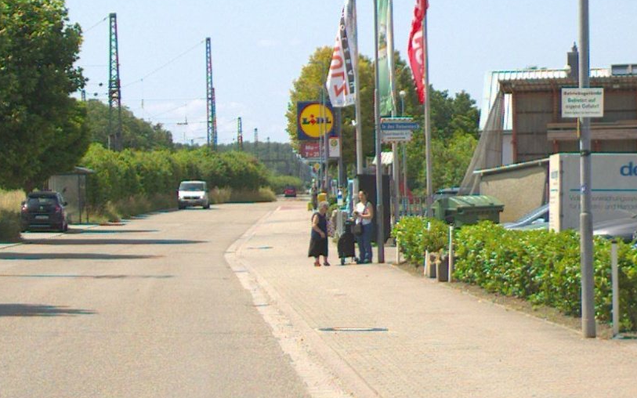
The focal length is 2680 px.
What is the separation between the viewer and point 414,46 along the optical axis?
74265mm

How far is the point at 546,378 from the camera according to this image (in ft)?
72.0

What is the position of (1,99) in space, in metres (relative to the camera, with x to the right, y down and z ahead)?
(-8.40, -2.62, 71.08)

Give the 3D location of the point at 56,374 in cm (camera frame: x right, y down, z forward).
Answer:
(-223, 149, 2290)

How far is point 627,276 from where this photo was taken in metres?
28.3

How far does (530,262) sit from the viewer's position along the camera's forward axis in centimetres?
3809

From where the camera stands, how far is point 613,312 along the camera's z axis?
27942 mm

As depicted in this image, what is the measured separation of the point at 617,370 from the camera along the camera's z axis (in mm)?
22758

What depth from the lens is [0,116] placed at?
239 ft

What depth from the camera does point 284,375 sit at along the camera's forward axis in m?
23.0

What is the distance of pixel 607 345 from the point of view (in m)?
26.4
